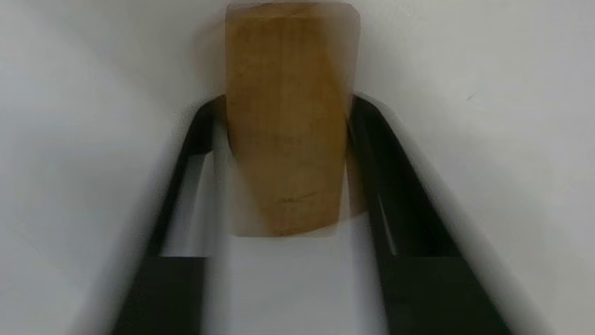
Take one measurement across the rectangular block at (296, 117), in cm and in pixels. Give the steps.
Physical span ≈ 3.5 cm
Edges: (225, 115), (347, 120)
Apparent span = √((347 - 225)² + (120 - 115)²) = 122 px
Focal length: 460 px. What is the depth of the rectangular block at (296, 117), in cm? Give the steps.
Depth = focal length · physical span / apparent span = 460 · 3.5 / 122 = 13.2 cm
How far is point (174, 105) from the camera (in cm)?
14.8
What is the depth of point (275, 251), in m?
0.171
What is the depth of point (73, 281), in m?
0.172
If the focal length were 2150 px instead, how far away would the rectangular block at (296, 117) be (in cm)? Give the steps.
Depth = focal length · physical span / apparent span = 2150 · 3.5 / 122 = 61.7 cm
